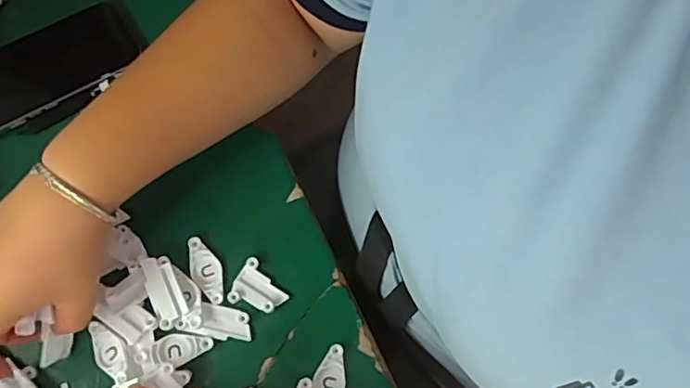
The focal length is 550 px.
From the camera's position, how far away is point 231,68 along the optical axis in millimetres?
373

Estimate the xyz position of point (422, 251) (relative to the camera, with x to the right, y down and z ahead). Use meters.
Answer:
(0.041, 0.030, 0.296)

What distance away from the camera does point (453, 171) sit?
270mm

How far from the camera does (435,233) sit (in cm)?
28.5

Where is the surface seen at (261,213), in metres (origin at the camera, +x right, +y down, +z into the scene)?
(-0.067, 0.016, 0.449)

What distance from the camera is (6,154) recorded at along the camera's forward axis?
0.457m

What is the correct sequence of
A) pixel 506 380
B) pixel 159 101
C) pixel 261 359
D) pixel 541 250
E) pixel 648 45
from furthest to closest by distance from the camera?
pixel 261 359, pixel 159 101, pixel 506 380, pixel 541 250, pixel 648 45

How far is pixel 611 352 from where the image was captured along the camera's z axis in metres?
0.231

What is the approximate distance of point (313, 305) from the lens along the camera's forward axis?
429mm

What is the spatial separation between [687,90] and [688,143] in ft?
0.064

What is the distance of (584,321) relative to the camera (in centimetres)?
23.5

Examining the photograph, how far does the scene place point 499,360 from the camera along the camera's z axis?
0.268 meters

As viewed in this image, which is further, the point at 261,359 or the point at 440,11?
the point at 261,359

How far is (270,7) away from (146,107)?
0.108 m

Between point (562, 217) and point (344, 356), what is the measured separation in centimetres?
23.1

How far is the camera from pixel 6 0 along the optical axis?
0.486 metres

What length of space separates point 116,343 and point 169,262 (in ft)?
0.226

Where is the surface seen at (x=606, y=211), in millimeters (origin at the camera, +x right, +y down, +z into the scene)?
(106, 7, 224)

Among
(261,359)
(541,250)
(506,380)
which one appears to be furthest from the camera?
(261,359)

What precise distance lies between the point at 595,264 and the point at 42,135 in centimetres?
43.4

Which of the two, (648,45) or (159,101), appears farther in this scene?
(159,101)

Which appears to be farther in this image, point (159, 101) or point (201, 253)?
point (201, 253)

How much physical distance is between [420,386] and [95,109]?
369 mm
